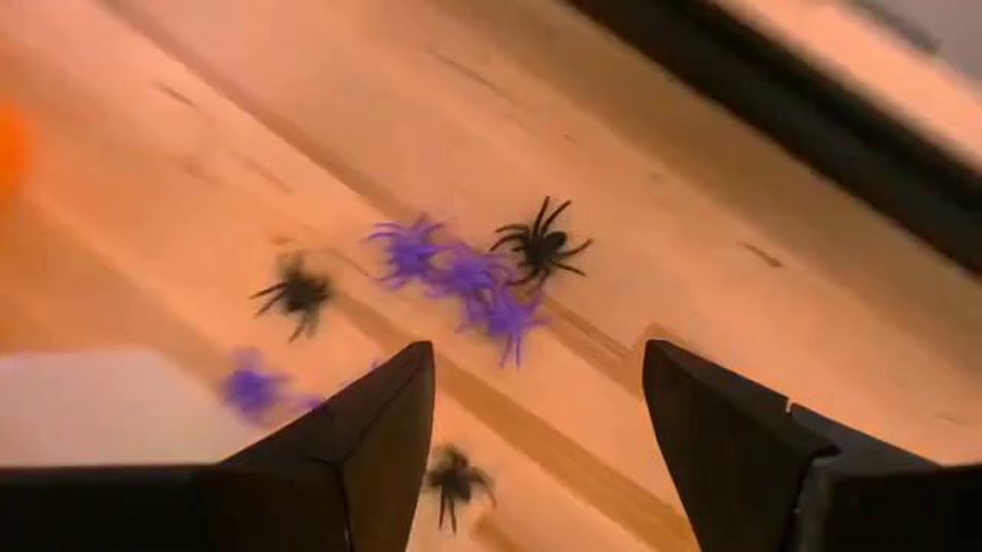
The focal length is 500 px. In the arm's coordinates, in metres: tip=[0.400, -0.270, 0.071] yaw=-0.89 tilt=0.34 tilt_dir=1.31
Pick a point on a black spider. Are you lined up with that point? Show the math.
Black spider: at (540, 246)
Where the gripper would land: (571, 311)
Error right in the picture ≈ -0.011 m
Error up in the picture ≈ 0.023 m
Picture right, in the arm's axes = (cos(yaw), sin(yaw)) = (cos(-0.89), sin(-0.89)) = (0.629, -0.777)
Picture up, in the arm's axes = (-sin(yaw), cos(yaw)) = (0.777, 0.629)
Move = error right · picture right + error up · picture up = -0.011 · (0.629, -0.777) + 0.023 · (0.777, 0.629) = (0.011, 0.023) m
Goal = tip + move = (0.400, -0.270) + (0.011, 0.023) = (0.411, -0.247) m
Distance to move = √(0.011² + 0.023²) = 0.025 m
Lined up (within 0.02 m)? 0.025 ≥ 0.02, so no
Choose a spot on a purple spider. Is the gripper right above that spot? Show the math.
Purple spider: at (410, 250)
Where the gripper would land: (571, 311)
Error right in the picture ≈ -0.060 m
Error up in the picture ≈ 0.021 m
Picture right, in the arm's axes = (cos(yaw), sin(yaw)) = (cos(-0.89), sin(-0.89)) = (0.629, -0.777)
Picture up, in the arm's axes = (-sin(yaw), cos(yaw)) = (0.777, 0.629)
Move = error right · picture right + error up · picture up = -0.060 · (0.629, -0.777) + 0.021 · (0.777, 0.629) = (-0.021, 0.060) m
Goal = tip + move = (0.400, -0.270) + (-0.021, 0.060) = (0.379, -0.210) m
Distance to move = √((-0.021)² + 0.060²) = 0.064 m
Lined up (within 0.02 m)? 0.064 ≥ 0.02, so no
